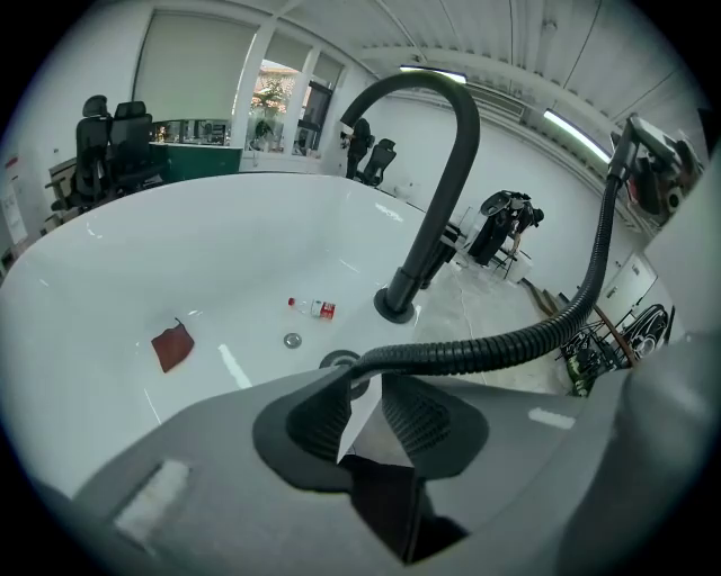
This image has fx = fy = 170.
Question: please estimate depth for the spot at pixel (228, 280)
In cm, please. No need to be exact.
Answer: Around 58 centimetres.

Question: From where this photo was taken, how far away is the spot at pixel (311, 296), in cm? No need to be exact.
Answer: Around 77 centimetres.

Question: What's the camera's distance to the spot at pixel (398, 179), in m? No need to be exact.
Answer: Around 3.61 metres.

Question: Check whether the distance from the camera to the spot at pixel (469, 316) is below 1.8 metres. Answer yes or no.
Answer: Yes.

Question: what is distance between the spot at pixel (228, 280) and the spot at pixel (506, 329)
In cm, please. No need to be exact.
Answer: Around 211 centimetres.

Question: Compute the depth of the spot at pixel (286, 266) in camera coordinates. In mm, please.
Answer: Around 791 millimetres.

